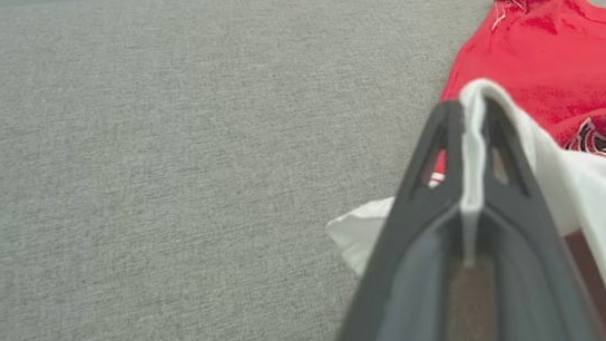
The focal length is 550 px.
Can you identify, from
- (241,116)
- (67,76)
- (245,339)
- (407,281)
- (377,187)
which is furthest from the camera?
(67,76)

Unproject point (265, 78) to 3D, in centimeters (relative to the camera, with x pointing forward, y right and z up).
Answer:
(34.2, -2.2, 5.6)

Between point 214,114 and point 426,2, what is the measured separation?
19.6 cm

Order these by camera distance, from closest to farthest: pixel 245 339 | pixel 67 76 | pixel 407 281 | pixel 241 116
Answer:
pixel 407 281 → pixel 245 339 → pixel 241 116 → pixel 67 76

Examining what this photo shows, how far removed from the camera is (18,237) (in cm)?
27.7

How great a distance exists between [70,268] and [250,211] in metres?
0.074

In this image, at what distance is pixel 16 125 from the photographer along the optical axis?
32.7 cm

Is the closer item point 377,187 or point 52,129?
point 377,187

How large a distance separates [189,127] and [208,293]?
0.329ft

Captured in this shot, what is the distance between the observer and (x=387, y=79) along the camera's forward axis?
13.18 inches

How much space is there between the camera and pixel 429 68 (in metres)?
0.342

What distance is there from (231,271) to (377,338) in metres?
0.198

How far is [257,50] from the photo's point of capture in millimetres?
364

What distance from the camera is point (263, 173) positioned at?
0.951 feet

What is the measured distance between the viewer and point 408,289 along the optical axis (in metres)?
0.067

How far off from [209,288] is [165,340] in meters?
0.025

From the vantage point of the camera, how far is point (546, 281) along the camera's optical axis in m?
0.064

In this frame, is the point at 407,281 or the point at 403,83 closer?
the point at 407,281

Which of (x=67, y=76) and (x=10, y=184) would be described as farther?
(x=67, y=76)

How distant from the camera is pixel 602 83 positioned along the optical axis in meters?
0.297

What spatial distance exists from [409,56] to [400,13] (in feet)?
0.198

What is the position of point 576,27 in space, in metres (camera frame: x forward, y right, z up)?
(0.361, 0.199, 0.104)

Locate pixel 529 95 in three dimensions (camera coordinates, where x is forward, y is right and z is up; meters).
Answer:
(0.304, 0.134, 0.043)
